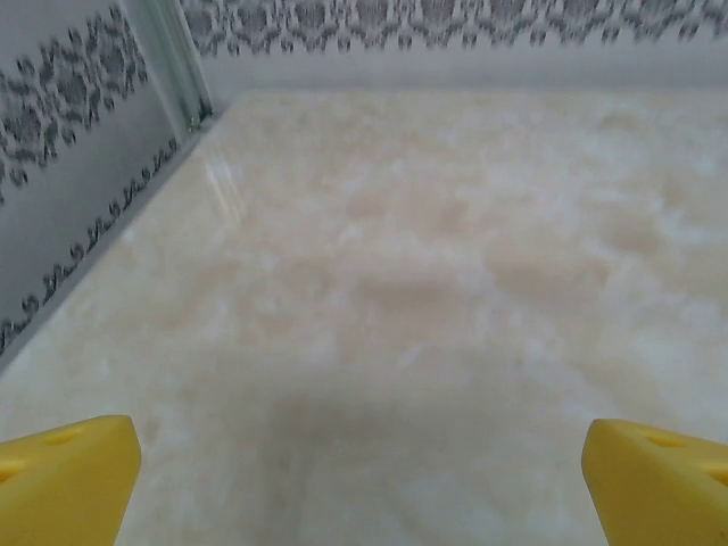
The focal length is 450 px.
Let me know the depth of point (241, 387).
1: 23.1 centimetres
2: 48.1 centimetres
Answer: 1
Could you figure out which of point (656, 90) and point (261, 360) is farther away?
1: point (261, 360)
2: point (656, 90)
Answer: 2
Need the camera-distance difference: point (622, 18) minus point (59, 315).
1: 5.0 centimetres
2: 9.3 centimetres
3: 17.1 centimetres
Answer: 2
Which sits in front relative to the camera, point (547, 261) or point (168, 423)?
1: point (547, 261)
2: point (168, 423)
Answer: 2
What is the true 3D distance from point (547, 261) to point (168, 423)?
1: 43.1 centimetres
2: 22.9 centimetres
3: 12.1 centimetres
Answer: 2
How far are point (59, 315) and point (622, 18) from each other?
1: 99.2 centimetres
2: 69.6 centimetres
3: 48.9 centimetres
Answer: 3
